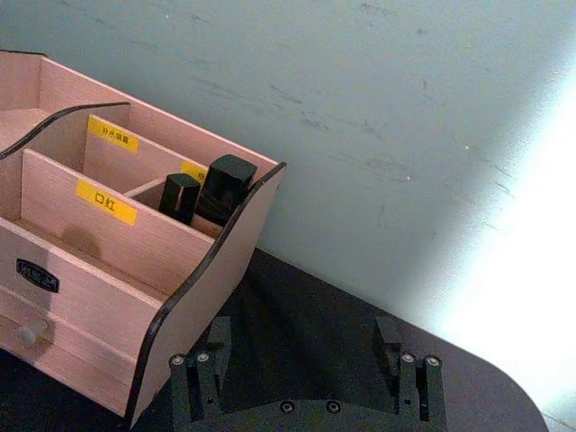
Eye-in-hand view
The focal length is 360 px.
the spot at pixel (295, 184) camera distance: 41.6 centimetres
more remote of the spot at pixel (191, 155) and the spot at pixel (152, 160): the spot at pixel (191, 155)
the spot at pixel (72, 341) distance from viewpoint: 23.1 centimetres
